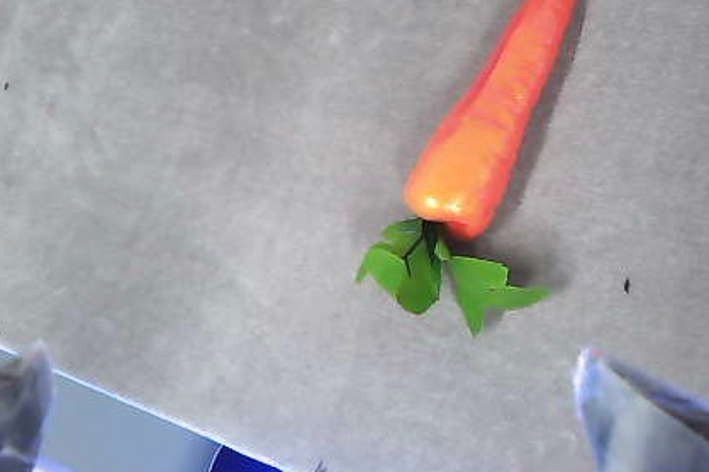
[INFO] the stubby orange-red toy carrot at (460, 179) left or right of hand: right
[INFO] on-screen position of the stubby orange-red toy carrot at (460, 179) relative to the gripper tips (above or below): above
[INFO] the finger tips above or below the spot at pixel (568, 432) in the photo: above
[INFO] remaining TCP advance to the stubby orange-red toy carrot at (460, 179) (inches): 8
